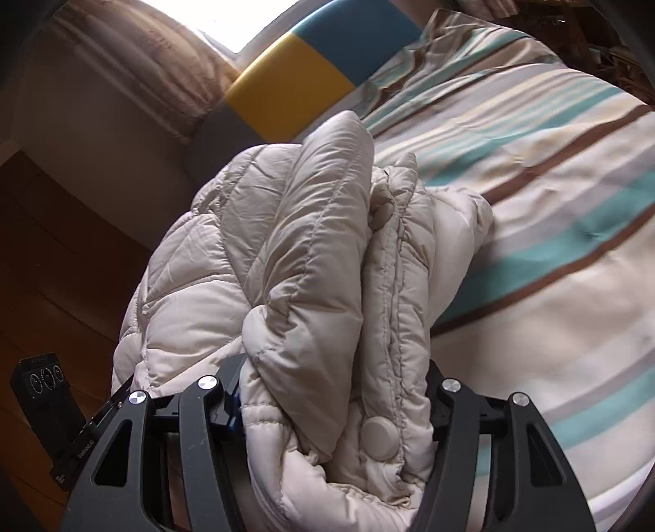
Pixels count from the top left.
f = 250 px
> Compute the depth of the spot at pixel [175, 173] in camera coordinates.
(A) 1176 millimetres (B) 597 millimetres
A
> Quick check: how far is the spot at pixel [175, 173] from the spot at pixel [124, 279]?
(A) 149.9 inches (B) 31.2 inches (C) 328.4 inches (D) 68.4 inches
B
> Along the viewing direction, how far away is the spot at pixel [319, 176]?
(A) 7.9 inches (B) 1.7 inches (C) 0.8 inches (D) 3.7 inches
D
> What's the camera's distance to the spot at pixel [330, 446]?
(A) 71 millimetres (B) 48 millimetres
A
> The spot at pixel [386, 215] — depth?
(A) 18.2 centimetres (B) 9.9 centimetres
B
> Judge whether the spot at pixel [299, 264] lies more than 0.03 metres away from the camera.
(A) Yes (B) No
A
